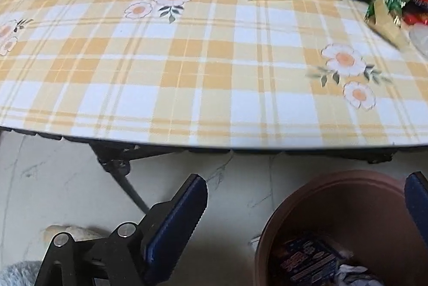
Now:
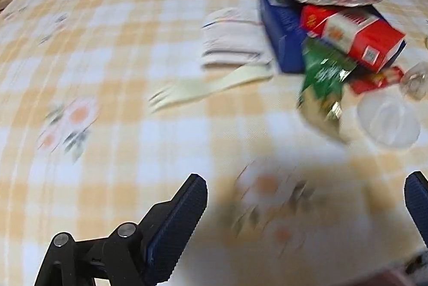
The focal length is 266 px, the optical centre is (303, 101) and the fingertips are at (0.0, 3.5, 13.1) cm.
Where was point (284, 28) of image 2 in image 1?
out of view
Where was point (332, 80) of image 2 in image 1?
[394, 2]
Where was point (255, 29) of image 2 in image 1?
out of view
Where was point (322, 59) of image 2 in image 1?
out of view
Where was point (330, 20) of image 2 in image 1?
out of view
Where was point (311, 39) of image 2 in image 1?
out of view
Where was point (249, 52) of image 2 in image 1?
out of view
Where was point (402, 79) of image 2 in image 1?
out of view
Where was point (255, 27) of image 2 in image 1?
out of view
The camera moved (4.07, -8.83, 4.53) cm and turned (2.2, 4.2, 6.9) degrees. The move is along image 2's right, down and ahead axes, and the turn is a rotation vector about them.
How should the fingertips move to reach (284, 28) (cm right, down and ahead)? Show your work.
Same point in image 1: out of view, so can't triangulate
Estimated depth ≈ 24.5 cm
Right of the camera ≈ -1.9 cm
Down from the camera ≈ -6.9 cm
From the fingertips = (right, down, depth) - fingertips = (-1.9, -6.9, 24.5) - (0.0, 3.5, 13.1) = (-1.9, -10.4, 11.4) cm
If I closed now, would that point be between the fingertips? no
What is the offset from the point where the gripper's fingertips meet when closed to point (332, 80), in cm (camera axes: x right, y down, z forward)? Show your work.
Same point in image 1: (394, 2)
Lens distortion: too large to triangulate
Estimated depth ≈ 22.5 cm
Right of the camera = (x - centre x) × depth / focal length = (332 - 303) × 22.5 / 266 = 2.5 cm
Down from the camera = (y - centre y) × depth / focal length = (80 - 101) × 22.5 / 266 = -1.8 cm
From the fingertips = (right, down, depth) - fingertips = (2.5, -1.8, 22.5) - (0.0, 3.5, 13.1) = (2.5, -5.3, 9.4) cm
If I closed now, would that point be between the fingertips? no
